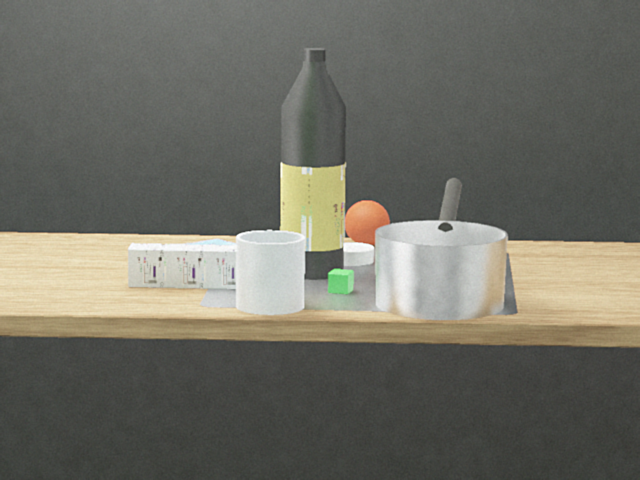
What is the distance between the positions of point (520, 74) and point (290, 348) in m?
0.596

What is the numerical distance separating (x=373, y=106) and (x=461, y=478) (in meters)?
0.654

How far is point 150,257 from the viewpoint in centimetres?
257.3

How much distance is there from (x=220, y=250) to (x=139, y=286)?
120mm

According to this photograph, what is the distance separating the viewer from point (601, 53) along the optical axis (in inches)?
123.45

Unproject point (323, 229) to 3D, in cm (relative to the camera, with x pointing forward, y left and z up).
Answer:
(263.0, -0.5, 1.4)

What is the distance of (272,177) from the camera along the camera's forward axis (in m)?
3.191

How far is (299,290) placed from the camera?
96.67 inches

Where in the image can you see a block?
(340, 281)

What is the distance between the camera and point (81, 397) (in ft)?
10.741

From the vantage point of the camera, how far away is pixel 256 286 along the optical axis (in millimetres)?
2435

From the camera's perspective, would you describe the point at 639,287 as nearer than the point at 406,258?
No

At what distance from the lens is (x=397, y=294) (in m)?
2.438

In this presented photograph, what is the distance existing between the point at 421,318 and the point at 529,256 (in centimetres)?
43.2

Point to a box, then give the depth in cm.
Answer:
(182,266), 257.4 cm

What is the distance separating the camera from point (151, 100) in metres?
3.171

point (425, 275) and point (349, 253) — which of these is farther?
point (349, 253)

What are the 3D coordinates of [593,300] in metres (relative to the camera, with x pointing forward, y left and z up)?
(2.541, -0.360, -0.080)

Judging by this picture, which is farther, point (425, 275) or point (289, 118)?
point (289, 118)
